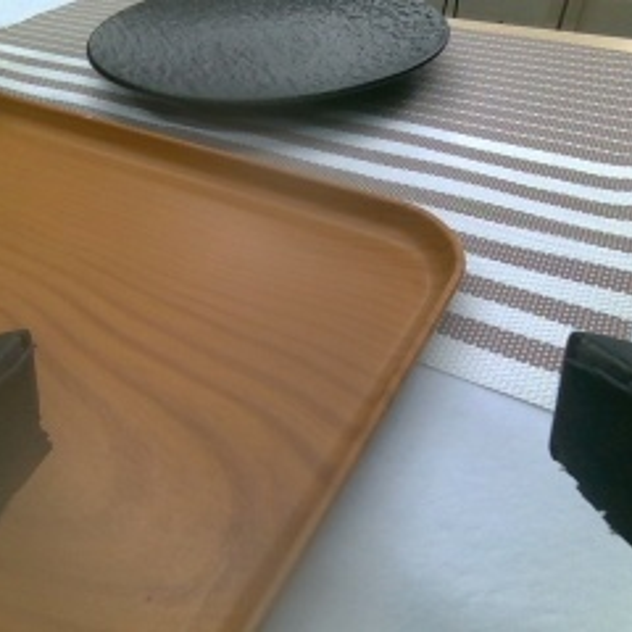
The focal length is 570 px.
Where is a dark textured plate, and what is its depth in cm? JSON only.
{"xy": [209, 51], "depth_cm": 34.2}
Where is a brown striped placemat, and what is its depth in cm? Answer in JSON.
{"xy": [514, 140], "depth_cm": 26.4}
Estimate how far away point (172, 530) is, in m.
0.137
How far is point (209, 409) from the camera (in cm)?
16.2
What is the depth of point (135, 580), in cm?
12.9
